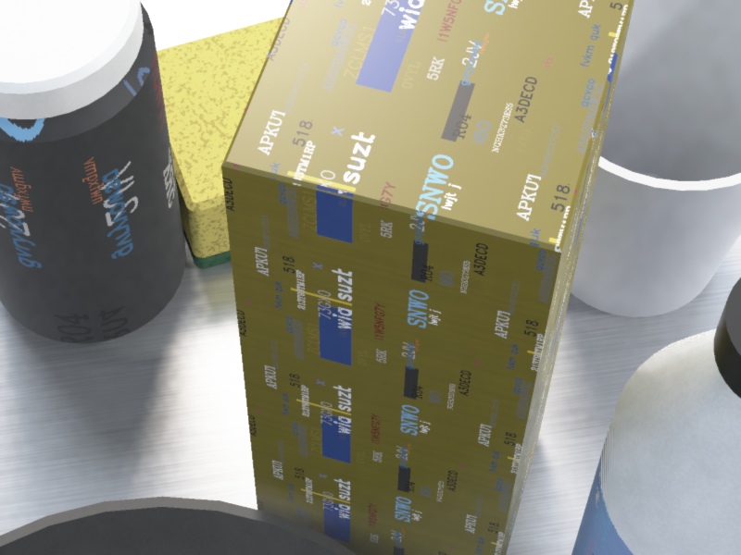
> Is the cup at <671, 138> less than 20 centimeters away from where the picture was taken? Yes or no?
No.
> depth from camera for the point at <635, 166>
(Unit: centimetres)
59.0 centimeters.
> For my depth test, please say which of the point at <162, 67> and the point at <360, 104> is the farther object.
The point at <162, 67>.
